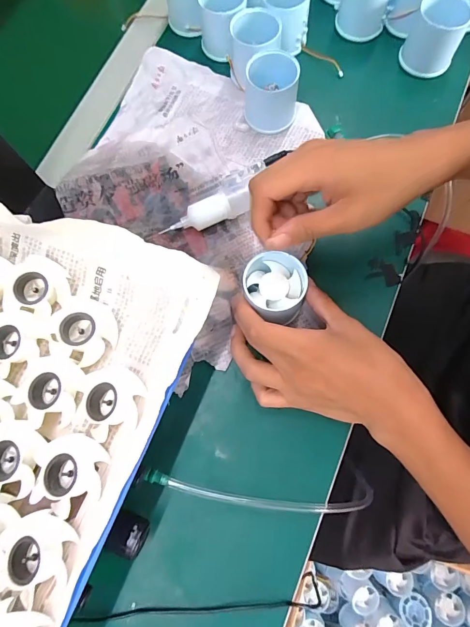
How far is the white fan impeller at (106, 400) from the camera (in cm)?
22.0
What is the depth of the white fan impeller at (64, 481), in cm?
21.1
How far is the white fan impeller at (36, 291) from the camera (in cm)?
24.4
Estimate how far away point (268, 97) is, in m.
0.342
